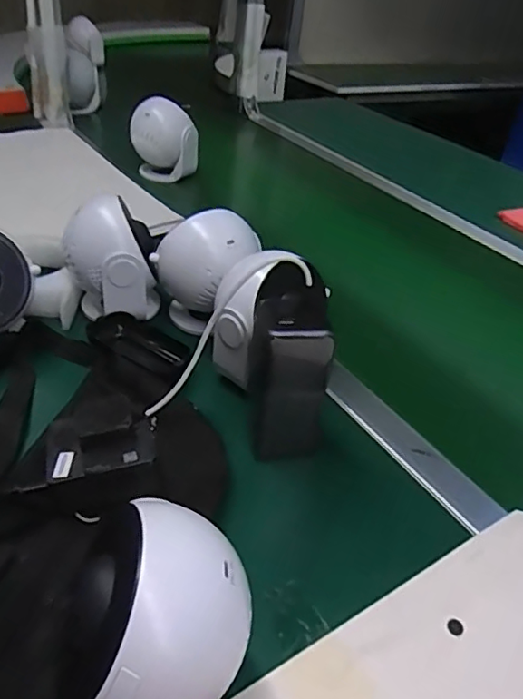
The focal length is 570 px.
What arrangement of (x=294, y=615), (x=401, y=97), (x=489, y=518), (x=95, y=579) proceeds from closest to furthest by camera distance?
1. (x=95, y=579)
2. (x=294, y=615)
3. (x=489, y=518)
4. (x=401, y=97)

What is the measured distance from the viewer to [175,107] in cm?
90.7

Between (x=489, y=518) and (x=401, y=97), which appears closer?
(x=489, y=518)

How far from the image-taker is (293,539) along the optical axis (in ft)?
1.589

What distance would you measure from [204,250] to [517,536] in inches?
14.48

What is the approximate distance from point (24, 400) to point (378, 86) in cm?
218.9

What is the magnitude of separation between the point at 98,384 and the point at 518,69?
250.6cm

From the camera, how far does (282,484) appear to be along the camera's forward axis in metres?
0.492

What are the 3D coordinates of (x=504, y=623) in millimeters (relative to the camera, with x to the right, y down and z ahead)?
(163, 184, 378)

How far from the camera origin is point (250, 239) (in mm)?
578

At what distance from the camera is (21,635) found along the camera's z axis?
1.086 feet

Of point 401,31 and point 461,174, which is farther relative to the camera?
point 401,31

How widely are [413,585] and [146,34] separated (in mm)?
2120

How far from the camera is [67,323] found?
59.8 cm

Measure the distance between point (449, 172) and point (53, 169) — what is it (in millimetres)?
815

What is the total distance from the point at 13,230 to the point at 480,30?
2035 millimetres

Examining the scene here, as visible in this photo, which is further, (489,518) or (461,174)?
(461,174)

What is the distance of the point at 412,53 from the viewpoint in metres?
2.252

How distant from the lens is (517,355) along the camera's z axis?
1164 mm

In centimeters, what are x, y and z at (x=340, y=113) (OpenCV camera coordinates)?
(18.7, -56.0, 135.6)

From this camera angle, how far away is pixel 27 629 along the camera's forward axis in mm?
332

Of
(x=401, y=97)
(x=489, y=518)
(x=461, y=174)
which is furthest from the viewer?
(x=401, y=97)

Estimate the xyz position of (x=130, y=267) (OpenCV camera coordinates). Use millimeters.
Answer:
(-131, -82, 566)
